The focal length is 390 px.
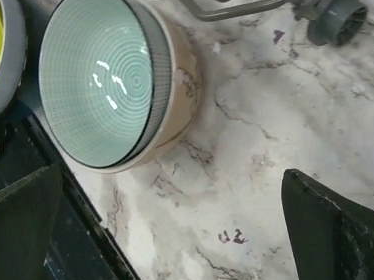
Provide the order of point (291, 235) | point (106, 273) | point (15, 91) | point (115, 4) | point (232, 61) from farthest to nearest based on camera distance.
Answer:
point (106, 273)
point (15, 91)
point (232, 61)
point (115, 4)
point (291, 235)

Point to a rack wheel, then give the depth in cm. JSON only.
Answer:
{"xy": [336, 14], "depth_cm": 20.0}

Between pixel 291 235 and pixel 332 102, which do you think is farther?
pixel 332 102

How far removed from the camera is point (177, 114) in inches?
9.16

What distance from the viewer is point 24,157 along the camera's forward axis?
408 millimetres

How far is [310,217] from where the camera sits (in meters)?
0.114

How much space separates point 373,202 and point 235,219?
0.291ft

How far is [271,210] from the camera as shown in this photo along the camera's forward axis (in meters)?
0.255

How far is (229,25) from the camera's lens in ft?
0.899

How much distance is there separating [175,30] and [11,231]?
16.5 centimetres

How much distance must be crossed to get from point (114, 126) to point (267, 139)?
10.5 centimetres

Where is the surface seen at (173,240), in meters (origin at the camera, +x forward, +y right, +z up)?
(0.299, -0.010, -0.076)

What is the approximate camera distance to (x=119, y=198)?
330 mm

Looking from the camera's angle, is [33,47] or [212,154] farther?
[33,47]

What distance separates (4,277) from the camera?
10.4cm

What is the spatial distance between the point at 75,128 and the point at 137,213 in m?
0.089

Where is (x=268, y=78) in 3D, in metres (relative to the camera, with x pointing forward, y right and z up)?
(0.257, 0.053, 0.040)

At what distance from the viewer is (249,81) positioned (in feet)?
0.868
